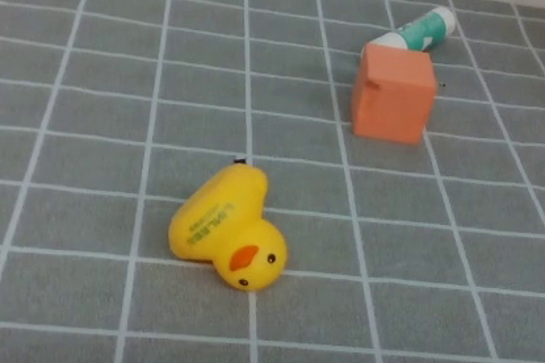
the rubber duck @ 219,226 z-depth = 0.324 m
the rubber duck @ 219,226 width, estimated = 0.045 m
